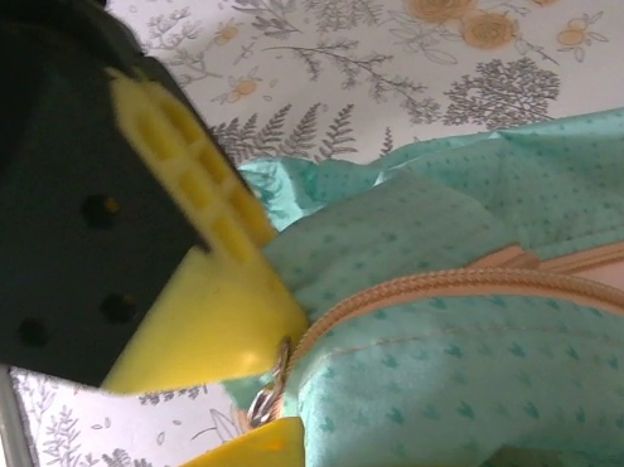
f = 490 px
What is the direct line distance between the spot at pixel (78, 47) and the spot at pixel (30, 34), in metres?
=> About 0.011 m.
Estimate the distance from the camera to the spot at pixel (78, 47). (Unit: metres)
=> About 0.088 m.
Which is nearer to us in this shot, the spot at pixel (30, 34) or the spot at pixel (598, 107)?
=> The spot at pixel (30, 34).
